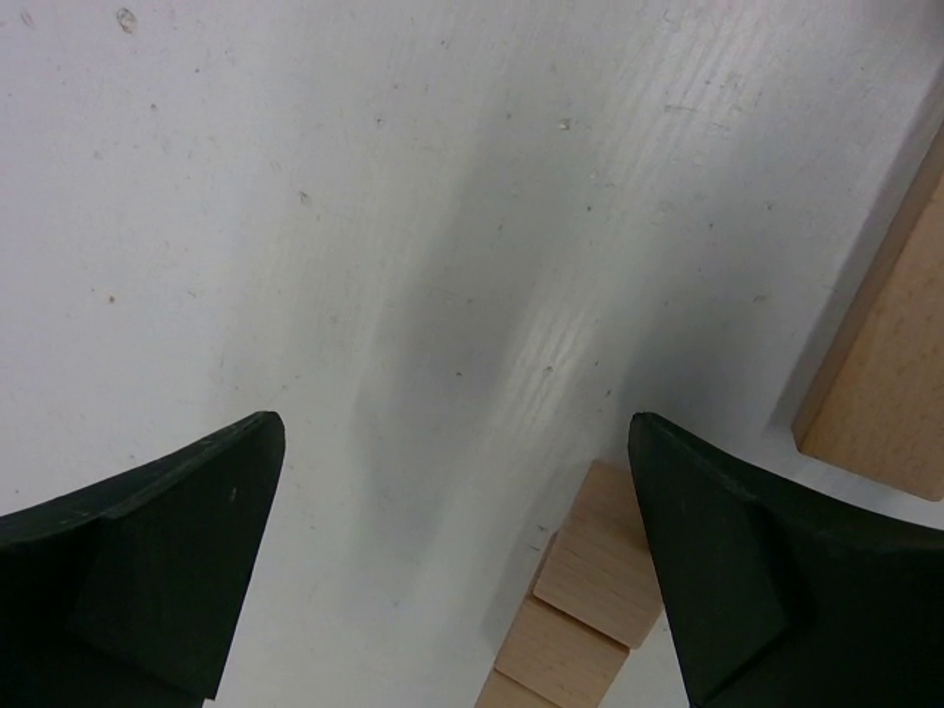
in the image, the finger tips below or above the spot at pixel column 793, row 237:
Below
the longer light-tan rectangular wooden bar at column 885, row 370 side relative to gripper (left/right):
Right
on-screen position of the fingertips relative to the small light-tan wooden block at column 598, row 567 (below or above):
Above
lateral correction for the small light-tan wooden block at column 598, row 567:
Right
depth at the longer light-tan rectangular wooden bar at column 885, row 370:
124 mm
